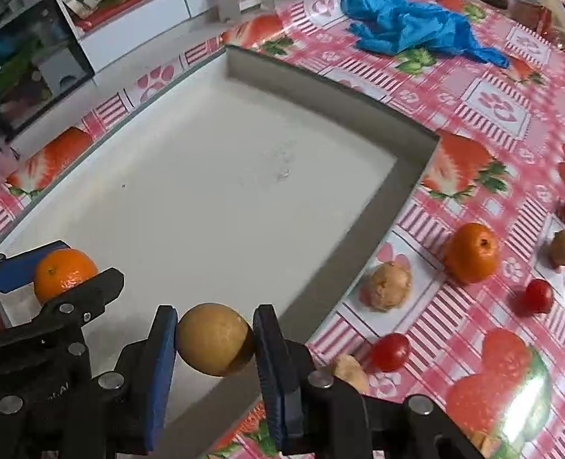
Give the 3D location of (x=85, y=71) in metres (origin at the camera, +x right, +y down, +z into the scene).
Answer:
(-0.830, -0.710, 1.186)

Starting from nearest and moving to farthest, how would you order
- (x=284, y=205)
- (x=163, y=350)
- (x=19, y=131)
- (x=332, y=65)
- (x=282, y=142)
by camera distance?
(x=163, y=350) → (x=284, y=205) → (x=282, y=142) → (x=332, y=65) → (x=19, y=131)

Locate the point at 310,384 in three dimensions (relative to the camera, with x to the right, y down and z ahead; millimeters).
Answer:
(8, 38, 78)

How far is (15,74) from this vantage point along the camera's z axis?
954 mm

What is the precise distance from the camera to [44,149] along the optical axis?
0.758 ft

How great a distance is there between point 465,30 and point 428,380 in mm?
391

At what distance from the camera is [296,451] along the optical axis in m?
0.065

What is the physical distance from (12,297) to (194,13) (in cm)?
166.1

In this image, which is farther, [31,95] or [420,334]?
[31,95]

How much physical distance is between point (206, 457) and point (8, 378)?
11.8cm

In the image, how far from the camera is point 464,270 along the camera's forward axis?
0.622ft

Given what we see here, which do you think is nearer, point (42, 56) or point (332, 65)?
point (332, 65)

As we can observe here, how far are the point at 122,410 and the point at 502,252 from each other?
249mm

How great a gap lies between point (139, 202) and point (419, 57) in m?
0.335

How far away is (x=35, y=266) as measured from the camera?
0.498ft

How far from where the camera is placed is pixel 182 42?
1368 millimetres

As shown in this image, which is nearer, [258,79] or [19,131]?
[258,79]

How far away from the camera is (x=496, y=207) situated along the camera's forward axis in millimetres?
229

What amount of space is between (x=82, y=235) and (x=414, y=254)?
239mm

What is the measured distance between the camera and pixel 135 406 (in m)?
0.066

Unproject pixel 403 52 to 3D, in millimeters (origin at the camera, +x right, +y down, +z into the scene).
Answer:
(148, -198, 335)

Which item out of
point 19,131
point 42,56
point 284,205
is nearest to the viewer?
point 284,205

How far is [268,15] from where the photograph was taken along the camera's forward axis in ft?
1.050
